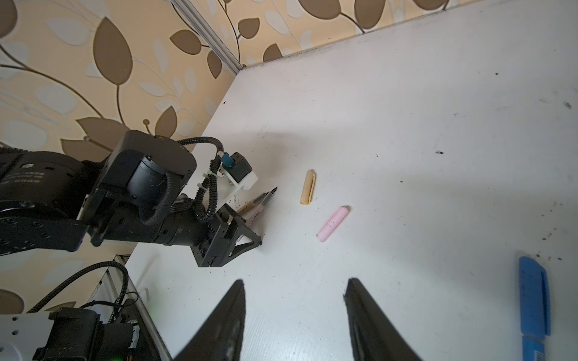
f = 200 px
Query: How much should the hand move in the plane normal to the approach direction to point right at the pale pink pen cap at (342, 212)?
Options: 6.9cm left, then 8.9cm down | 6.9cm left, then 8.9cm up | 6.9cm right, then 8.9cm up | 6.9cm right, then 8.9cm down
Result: 6.9cm right, then 8.9cm down
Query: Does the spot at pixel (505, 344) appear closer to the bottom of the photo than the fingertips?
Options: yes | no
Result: yes
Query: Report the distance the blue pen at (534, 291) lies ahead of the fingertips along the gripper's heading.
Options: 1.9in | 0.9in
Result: 1.9in
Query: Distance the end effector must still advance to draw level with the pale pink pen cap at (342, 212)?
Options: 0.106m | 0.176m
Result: 0.176m
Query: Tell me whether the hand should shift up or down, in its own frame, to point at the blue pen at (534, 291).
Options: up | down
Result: down
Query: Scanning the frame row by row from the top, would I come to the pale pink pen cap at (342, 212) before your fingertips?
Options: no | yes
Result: yes
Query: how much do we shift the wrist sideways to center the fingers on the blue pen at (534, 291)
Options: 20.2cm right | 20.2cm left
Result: 20.2cm right
